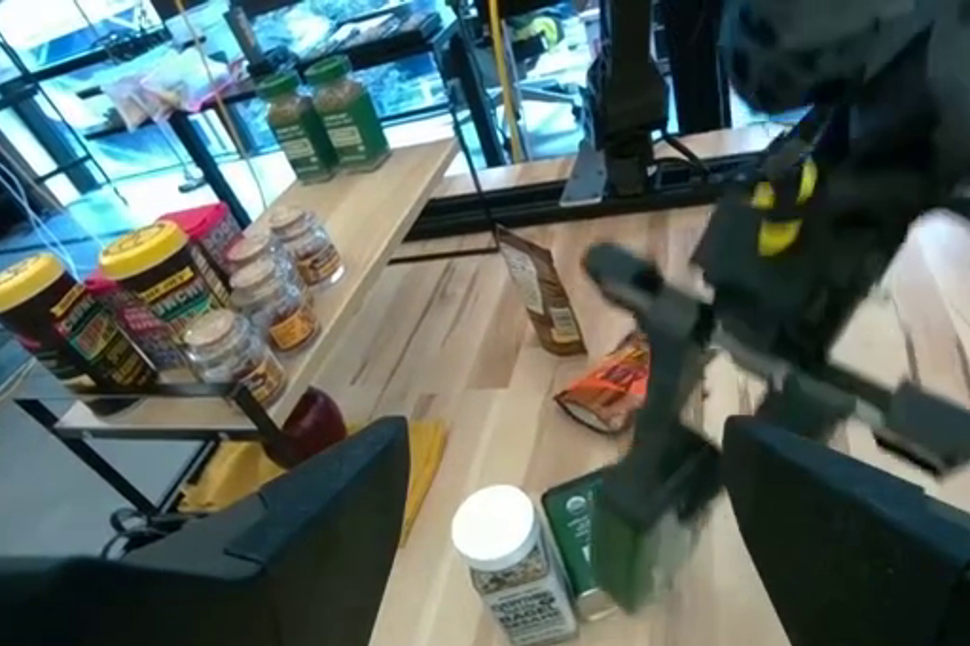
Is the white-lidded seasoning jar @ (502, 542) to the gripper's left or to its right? Left.
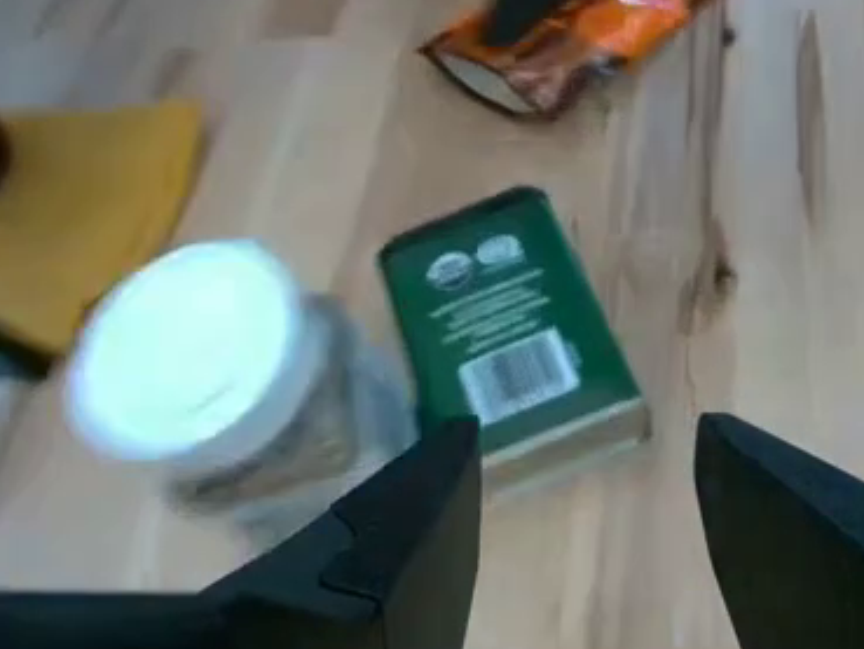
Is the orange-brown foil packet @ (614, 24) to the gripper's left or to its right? Right.
